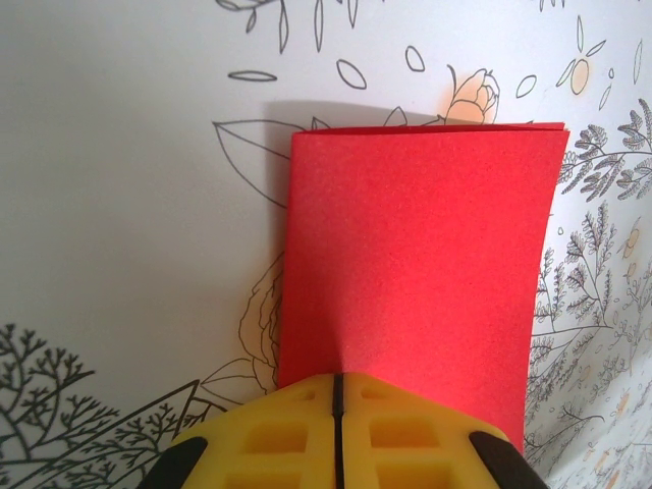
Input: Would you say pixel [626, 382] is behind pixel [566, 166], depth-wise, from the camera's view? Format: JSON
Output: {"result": true}
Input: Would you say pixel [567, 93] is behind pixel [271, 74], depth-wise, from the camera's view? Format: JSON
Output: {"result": true}
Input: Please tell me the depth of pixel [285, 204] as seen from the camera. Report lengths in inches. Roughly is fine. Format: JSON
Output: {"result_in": 3}
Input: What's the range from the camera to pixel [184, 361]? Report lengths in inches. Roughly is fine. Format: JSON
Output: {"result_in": 3}
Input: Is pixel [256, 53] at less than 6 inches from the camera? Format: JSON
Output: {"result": true}
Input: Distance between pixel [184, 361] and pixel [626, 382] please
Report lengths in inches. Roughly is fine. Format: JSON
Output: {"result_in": 11}
